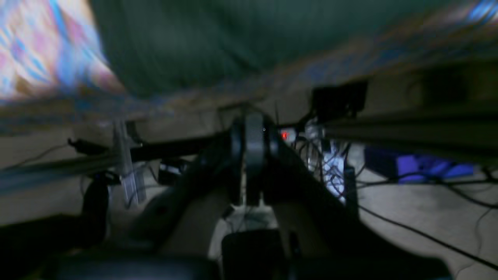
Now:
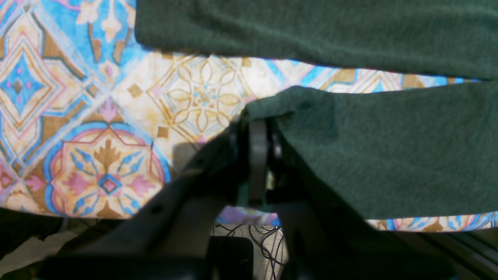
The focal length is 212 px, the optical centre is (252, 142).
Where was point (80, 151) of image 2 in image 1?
out of view
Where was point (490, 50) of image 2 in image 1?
out of view
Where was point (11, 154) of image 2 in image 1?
out of view
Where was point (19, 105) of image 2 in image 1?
out of view
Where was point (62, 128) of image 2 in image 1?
out of view
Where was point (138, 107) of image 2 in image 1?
out of view
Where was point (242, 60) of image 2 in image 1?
out of view
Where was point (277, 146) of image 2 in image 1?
on the gripper
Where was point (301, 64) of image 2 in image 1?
out of view
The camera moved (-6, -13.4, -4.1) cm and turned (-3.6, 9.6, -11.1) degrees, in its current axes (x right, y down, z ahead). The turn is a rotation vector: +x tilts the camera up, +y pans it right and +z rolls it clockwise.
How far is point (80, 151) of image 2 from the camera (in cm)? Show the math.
In image 1: out of view, so can't triangulate
Estimated depth ≈ 14.5 cm
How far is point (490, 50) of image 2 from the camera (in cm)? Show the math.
In image 1: out of view, so can't triangulate
Estimated depth ≈ 15.0 cm
